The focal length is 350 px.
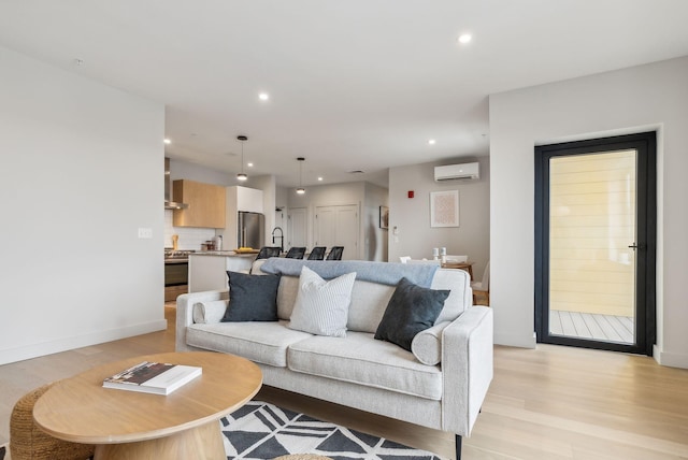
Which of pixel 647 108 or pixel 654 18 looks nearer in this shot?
pixel 654 18

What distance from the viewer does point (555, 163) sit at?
3.76m

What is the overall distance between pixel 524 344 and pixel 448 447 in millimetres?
2167

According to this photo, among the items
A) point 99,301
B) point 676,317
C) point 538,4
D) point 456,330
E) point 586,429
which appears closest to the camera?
point 456,330

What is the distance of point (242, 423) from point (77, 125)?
3.30 m

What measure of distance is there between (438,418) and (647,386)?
206 cm

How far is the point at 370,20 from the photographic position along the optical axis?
8.50 feet

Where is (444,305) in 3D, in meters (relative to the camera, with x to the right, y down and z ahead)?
(0.63, 0.48, 2.22)

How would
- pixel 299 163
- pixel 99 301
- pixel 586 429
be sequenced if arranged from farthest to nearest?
1. pixel 299 163
2. pixel 99 301
3. pixel 586 429

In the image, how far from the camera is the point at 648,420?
2121 mm

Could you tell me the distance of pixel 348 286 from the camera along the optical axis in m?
2.40

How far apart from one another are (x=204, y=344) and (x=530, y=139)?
353 cm

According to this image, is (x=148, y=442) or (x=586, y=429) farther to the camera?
(x=586, y=429)

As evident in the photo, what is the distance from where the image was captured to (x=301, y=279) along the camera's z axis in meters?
2.55

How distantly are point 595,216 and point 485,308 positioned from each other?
89.5 inches

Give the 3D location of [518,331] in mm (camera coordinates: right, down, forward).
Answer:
(1780, 1035, 3596)

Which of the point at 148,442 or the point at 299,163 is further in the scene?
the point at 299,163

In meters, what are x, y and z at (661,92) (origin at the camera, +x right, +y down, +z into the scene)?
(2.82, -1.21, 3.13)

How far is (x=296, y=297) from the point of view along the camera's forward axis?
268 cm

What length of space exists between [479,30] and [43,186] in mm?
3978

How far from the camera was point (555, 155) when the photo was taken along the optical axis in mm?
3723

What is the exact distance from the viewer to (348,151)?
6297 mm

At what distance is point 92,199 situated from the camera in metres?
3.58
